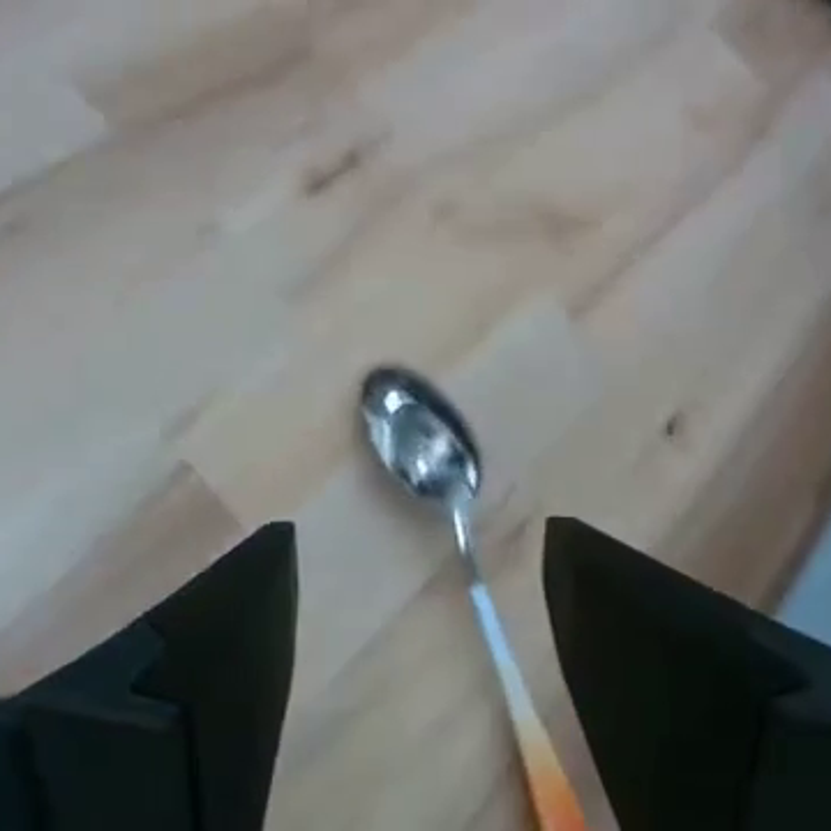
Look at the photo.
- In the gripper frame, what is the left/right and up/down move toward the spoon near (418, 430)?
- Right 1.1 centimeters, then down 2.8 centimeters.
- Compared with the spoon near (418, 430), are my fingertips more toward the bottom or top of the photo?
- Bottom.
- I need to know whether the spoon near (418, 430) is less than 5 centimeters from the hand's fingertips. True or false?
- False.
